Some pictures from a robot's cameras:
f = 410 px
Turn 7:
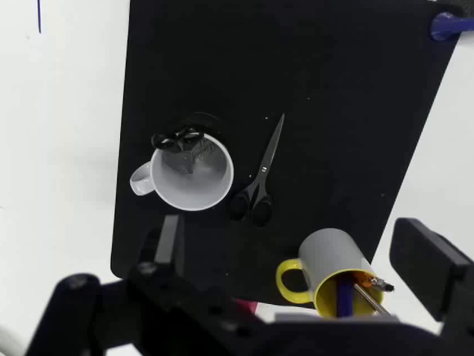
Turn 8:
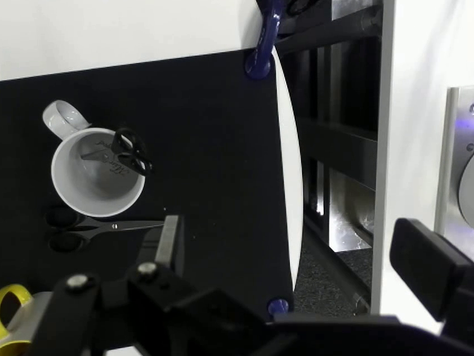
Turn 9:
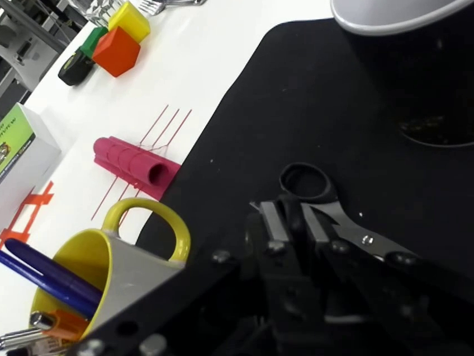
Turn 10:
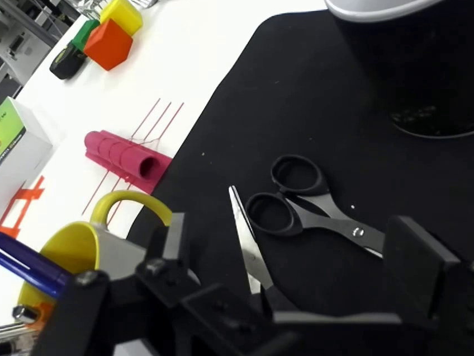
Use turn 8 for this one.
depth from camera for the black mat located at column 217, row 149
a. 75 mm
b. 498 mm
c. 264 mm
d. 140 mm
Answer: b
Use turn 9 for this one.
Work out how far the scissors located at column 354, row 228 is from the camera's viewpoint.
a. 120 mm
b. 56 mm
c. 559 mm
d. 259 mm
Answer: d
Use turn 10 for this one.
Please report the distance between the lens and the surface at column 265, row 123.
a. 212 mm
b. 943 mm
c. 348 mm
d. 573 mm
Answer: c
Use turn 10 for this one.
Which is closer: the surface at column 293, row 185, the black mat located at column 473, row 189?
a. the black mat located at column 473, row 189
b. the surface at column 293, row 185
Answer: a
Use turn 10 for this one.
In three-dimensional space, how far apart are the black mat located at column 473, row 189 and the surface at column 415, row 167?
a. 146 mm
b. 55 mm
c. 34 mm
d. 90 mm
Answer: c
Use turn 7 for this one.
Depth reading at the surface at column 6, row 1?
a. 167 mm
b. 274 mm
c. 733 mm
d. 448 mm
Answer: d
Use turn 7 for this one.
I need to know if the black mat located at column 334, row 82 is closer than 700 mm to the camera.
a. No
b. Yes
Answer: b
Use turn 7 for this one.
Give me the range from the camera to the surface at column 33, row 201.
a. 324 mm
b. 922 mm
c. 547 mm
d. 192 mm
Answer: c
